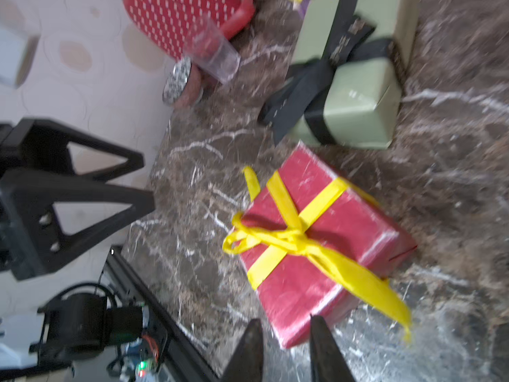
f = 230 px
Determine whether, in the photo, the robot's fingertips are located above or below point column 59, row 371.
Above
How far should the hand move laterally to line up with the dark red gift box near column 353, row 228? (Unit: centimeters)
Right: 5.2 cm
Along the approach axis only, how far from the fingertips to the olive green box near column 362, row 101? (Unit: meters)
~0.164 m
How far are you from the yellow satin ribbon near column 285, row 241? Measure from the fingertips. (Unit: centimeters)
~10.4 cm
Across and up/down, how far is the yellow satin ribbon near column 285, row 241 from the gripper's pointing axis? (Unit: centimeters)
Left: 0.1 cm / down: 3.2 cm
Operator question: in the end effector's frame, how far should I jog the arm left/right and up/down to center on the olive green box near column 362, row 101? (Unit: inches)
Right: 2.7 in / up: 2.7 in
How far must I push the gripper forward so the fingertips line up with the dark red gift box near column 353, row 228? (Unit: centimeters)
~8.8 cm
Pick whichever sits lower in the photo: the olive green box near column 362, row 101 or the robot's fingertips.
The robot's fingertips
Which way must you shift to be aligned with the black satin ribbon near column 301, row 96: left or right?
Right
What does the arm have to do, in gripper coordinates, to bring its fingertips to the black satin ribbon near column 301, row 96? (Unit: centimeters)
Right: 1.5 cm / up: 7.0 cm / forward: 19.8 cm
